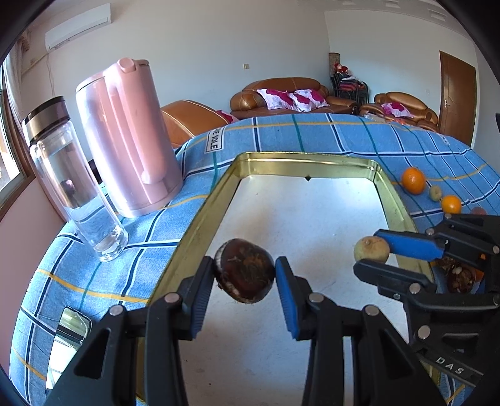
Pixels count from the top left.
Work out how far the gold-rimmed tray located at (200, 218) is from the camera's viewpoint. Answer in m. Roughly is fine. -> roughly 0.17m
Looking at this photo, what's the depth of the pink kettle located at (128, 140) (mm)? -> roughly 196mm
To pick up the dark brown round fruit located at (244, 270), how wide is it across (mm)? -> roughly 40mm
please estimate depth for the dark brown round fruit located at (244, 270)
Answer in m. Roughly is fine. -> roughly 0.11m
